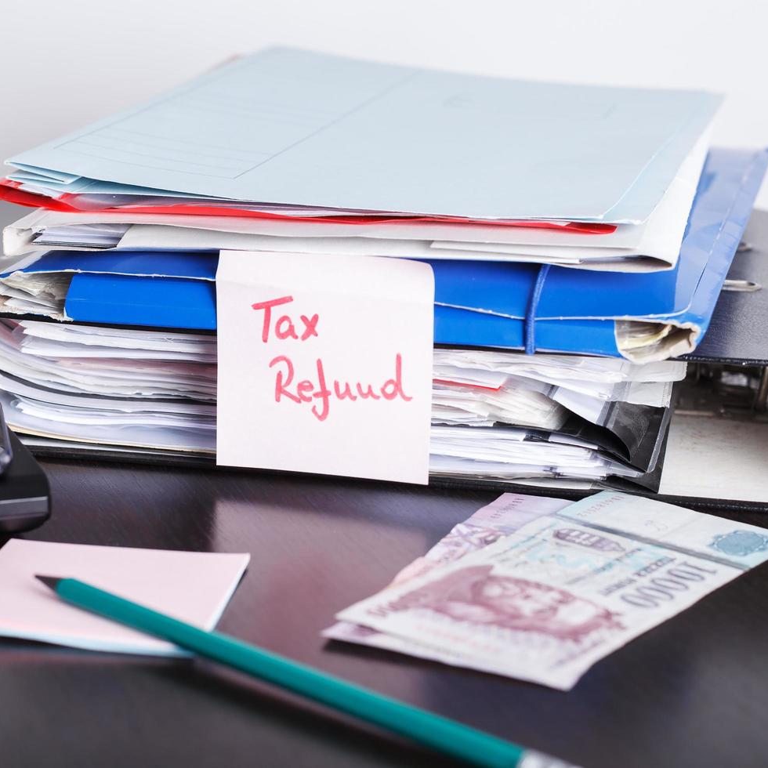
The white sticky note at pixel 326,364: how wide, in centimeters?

Looks like 9 cm.

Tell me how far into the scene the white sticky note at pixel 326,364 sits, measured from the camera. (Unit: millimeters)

About 595 mm.

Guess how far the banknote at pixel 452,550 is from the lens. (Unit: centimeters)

Estimated at 54 cm.

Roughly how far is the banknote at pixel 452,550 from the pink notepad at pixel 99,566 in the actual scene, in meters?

Roughly 0.11 m.

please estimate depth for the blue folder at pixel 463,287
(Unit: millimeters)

Depth: 577 mm.

